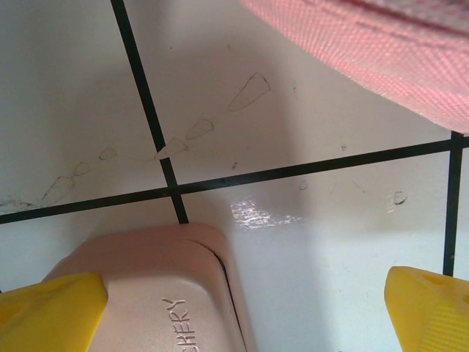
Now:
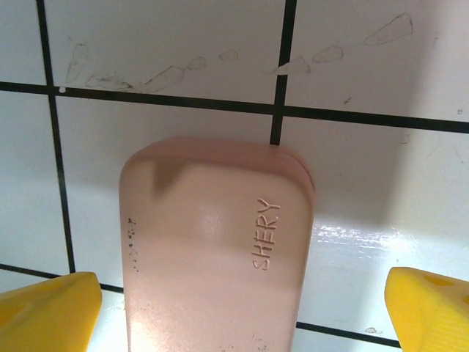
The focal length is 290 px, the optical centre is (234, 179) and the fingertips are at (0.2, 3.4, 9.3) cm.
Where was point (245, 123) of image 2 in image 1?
[148, 210]
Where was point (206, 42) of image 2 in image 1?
[81, 148]
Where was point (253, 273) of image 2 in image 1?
out of view
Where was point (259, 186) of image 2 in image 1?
[158, 288]
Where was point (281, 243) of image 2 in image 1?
[200, 330]
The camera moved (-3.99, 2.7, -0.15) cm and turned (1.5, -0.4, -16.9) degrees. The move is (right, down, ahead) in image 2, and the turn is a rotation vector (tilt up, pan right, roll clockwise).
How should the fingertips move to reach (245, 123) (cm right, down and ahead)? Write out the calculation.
Same point in image 1: (148, 210)
Lens distortion: small
Without the rotation = (148, 210) rotated by (-1.5, 0.4, 16.9) degrees = (144, 191)
Disparity in x = 144 − 245 = -101 px
Pixels from centre = 144 − 234 = -90 px
Depth = (focal length × move right − pixels from centre × move ahead) ÷ disparity = (290 × (-3.99) − (-90) × (-0.15)) ÷ (-101) = (-1157.1 − 13.5) ÷ (-101) = -1170.6 ÷ (-101) = 11.6 cm
Right of the camera = (x − centre x) × depth ÷ focal length = (245 − 234) × 11.6 ÷ 290 = 0.4 cm
Down from the camera = (y − centre y) × depth ÷ focal length = (123 − 179) × 11.6 ÷ 290 = -2.2 cm
Offset = (right, down, depth) − fingertips = (0.4, -2.2, 11.6) − (0.2, 3.4, 9.3) = (0.2, -5.6, 2.3) cm
Between the fingers? no
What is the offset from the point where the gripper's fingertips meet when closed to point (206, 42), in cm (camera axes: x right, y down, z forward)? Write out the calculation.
Same point in image 1: (81, 148)
Lens distortion: small
Without the rotation = (81, 148) rotated by (-1.5, 0.4, 16.9) degrees = (99, 113)
Disparity in x = 99 − 206 = -107 px
Pixels from centre = 99 − 234 = -135 px
Depth = (focal length × move right − pixels from centre × move ahead) ÷ disparity = (290 × (-3.99) − (-135) × (-0.15)) ÷ (-107) = (-1157.1 − 20.25) ÷ (-107) = -1177.35 ÷ (-107) = 11.0 cm
Right of the camera = (x − centre x) × depth ÷ focal length = (206 − 234) × 11.0 ÷ 290 = -1.1 cm
Down from the camera = (y − centre y) × depth ÷ focal length = (42 − 179) × 11.0 ÷ 290 = -5.2 cm
Offset = (right, down, depth) − fingertips = (-1.1, -5.2, 11.0) − (0.2, 3.4, 9.3) = (-1.3, -8.6, 1.7) cm
Between the fingers? no
